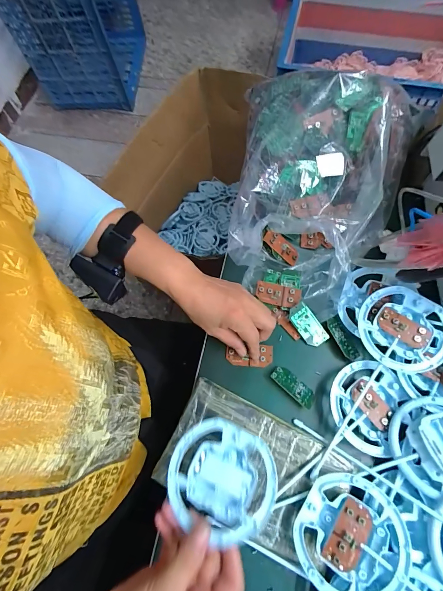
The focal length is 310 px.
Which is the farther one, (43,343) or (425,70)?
(425,70)

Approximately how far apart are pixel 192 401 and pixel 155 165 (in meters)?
0.986

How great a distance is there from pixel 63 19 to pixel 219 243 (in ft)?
3.694

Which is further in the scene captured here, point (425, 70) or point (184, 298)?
point (425, 70)

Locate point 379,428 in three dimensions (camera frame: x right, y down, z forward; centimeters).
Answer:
(18.6, 15.8, 36.5)

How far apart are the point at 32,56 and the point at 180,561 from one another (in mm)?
1957

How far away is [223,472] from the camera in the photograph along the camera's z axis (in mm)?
317

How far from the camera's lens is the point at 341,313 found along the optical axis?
41.3cm

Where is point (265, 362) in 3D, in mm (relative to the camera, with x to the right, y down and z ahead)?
(59, 89, 408)

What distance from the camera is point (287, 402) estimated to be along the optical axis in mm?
393

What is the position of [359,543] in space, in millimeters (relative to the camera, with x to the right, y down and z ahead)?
(134, 243, 302)

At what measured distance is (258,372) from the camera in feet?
1.339

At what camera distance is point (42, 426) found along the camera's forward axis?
0.204 m

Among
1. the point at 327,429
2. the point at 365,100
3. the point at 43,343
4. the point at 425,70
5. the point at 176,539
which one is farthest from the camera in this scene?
the point at 425,70

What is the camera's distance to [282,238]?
456mm

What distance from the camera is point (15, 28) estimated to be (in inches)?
51.77

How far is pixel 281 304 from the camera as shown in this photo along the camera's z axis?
0.428 metres

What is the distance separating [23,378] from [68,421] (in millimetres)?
44

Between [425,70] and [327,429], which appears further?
[425,70]

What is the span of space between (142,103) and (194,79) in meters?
0.910

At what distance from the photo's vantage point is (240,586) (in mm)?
266

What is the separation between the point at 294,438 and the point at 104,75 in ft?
5.886

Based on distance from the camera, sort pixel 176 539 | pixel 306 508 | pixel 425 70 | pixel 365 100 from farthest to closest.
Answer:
pixel 425 70
pixel 365 100
pixel 306 508
pixel 176 539
